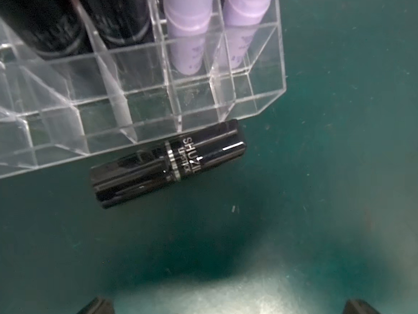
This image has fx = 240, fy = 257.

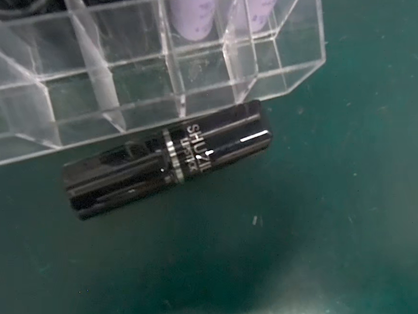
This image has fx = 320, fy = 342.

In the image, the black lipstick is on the left.
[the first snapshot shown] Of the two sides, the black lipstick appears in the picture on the left.
